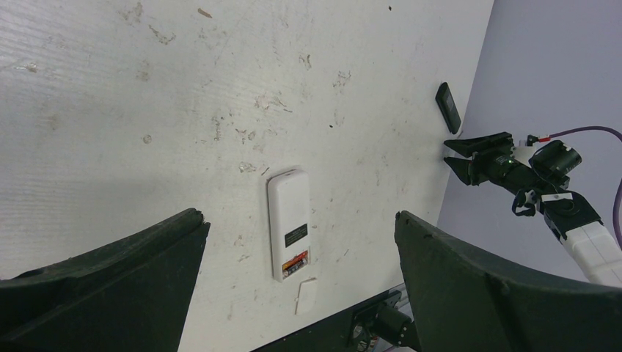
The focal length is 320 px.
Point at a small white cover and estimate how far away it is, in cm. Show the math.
Position in the image: (306, 295)
Edge pixels: (304, 313), (309, 279)
Apparent size = √((309 - 304)² + (313 - 279)²) = 34 px
Actual size ≈ 5.1 cm
Depth = focal length × actual size / apparent size = 320 × 5.1 / 34 = 48.0 cm
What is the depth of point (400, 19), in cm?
46.7
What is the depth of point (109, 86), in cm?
21.6
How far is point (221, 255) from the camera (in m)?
0.321
